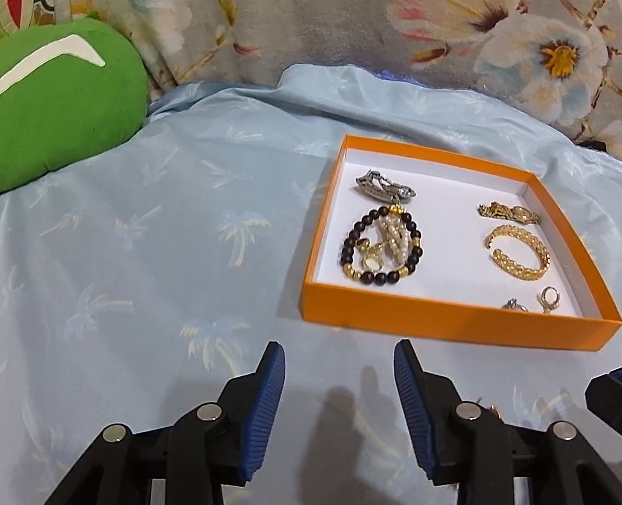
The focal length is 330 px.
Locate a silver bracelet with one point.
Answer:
(384, 187)

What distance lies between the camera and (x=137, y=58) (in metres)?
0.395

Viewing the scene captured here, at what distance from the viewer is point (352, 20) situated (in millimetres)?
359

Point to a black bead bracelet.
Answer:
[350,247]

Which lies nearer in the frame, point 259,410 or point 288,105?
point 259,410

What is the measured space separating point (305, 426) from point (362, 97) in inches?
14.40

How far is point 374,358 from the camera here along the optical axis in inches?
6.28

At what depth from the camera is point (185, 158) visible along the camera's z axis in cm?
29.7

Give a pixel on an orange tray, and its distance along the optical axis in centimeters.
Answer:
(446, 322), 15.8 centimeters

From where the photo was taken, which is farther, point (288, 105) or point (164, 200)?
point (288, 105)

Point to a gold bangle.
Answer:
[521,275]

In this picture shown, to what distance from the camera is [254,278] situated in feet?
0.655

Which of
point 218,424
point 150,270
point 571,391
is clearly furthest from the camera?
point 150,270

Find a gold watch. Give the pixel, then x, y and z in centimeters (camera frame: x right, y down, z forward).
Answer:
[511,213], at (18.6, -3.8, 26.8)

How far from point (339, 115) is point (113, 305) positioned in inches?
12.55

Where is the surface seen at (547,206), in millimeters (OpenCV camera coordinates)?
(223, -46, 254)

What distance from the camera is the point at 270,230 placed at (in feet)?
0.772

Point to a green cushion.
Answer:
[41,106]

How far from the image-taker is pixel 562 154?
0.321 metres

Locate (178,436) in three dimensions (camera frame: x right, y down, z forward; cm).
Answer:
(-3.2, 4.3, 6.5)

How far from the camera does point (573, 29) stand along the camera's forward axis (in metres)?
0.267

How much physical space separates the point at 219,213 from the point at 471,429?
0.223m

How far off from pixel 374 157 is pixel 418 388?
266 millimetres
